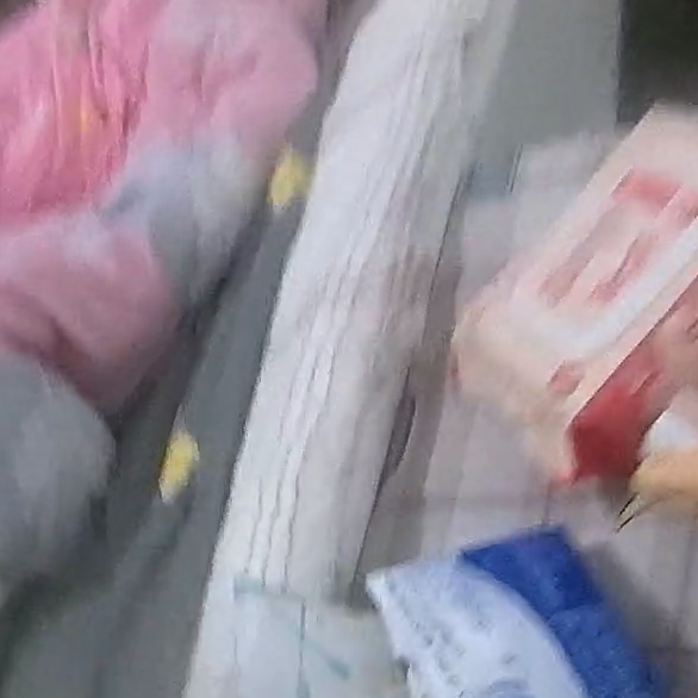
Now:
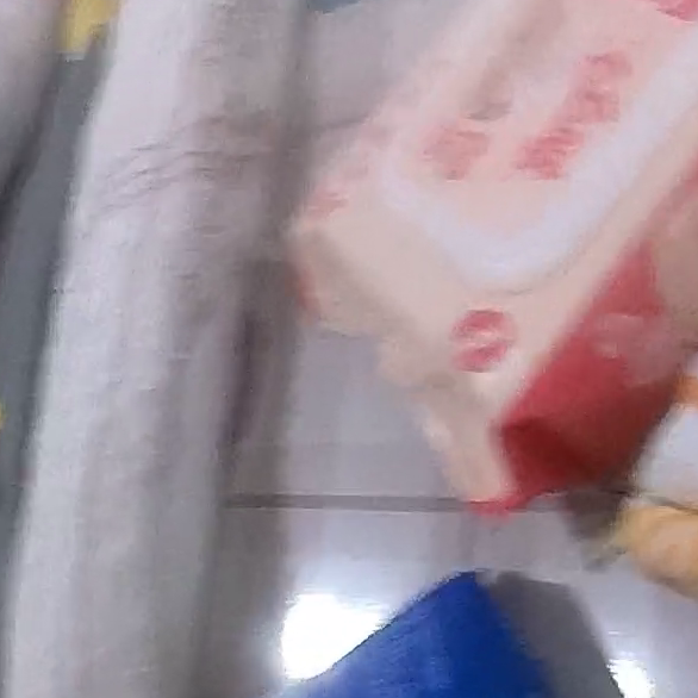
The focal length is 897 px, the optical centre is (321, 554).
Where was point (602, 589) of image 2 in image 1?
[622, 536]
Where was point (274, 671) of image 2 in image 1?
hidden
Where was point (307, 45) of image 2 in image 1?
[461, 219]
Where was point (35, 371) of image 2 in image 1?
[238, 418]
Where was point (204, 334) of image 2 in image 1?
[382, 393]
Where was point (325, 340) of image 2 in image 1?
[459, 407]
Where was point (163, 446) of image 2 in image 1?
[352, 454]
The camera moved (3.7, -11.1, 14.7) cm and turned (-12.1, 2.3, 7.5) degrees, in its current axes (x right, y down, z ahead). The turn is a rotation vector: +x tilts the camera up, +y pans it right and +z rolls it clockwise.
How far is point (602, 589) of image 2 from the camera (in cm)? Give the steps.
Match in image 1: (622, 536)
Lens distortion: too large to triangulate
Depth by eye ≈ 22.1 cm
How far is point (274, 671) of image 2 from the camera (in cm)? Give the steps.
Match in image 1: hidden, so can't triangulate
Depth by eye ≈ 29.3 cm
